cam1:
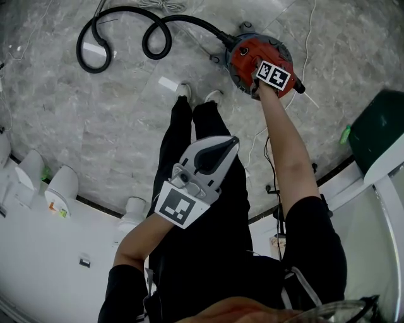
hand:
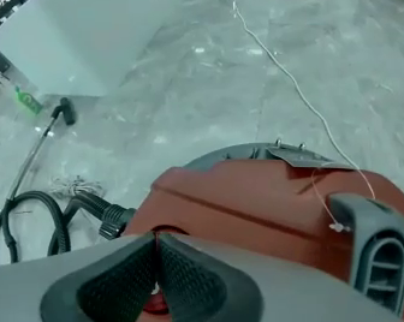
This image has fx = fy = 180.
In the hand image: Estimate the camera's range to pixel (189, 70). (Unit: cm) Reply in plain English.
Maybe 79.8 cm.

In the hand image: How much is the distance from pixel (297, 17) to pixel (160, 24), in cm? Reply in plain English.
~86.9 cm

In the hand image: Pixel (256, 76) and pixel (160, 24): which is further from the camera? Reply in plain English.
Probably pixel (160, 24).

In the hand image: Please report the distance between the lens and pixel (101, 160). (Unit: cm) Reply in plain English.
Close to 66.9 cm.

